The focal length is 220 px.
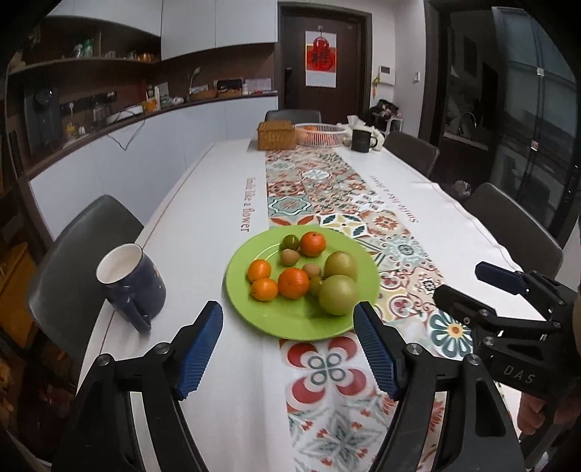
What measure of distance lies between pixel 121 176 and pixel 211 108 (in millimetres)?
1074

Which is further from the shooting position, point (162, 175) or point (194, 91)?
point (194, 91)

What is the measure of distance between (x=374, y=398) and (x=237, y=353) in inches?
6.48

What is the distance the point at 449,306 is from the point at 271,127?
0.927 metres

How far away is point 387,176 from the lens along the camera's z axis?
26.15 inches

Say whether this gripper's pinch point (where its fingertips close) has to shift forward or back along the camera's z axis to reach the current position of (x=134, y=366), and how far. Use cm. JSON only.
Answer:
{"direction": "back", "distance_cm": 7.0}

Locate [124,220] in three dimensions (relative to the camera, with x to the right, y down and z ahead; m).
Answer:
(-0.387, -0.061, 0.423)

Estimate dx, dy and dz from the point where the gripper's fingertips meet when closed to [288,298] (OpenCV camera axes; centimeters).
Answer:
(0.1, 3.4, 16.2)

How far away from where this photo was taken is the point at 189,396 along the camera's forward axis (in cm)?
18.7

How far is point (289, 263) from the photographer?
1.086 ft

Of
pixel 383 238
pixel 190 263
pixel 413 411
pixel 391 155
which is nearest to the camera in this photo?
pixel 413 411

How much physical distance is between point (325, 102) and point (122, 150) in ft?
6.609

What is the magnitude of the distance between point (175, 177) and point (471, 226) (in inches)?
73.81

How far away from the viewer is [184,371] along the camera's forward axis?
6.6cm

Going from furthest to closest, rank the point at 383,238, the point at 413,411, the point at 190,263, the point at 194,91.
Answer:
1. the point at 194,91
2. the point at 383,238
3. the point at 190,263
4. the point at 413,411

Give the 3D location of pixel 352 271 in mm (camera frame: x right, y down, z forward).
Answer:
(85, 33, 287)

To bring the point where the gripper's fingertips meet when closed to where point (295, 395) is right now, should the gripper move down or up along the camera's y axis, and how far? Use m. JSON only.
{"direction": "down", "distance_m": 0.121}

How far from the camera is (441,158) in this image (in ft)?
5.359

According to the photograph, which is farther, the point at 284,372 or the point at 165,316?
the point at 165,316

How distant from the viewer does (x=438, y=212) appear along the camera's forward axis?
493mm

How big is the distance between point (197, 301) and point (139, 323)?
94mm

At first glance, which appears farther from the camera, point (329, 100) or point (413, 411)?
point (329, 100)

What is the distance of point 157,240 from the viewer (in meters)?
0.403

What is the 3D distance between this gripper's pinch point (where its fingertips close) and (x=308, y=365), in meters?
0.138

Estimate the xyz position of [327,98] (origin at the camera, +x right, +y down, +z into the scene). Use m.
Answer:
(0.424, -1.580, 1.984)

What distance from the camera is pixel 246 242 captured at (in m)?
0.359

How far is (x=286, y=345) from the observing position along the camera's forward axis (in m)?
0.245
